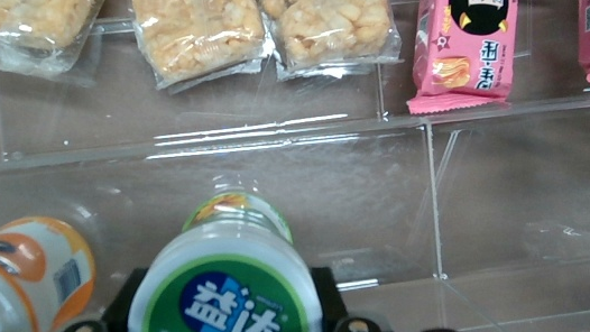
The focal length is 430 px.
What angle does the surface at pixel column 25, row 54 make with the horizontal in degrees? 18°.
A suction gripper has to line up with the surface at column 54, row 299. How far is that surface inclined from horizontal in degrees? 82°.
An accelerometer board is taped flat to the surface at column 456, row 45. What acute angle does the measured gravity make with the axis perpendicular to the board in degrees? 6°.
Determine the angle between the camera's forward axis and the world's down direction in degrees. 8°.
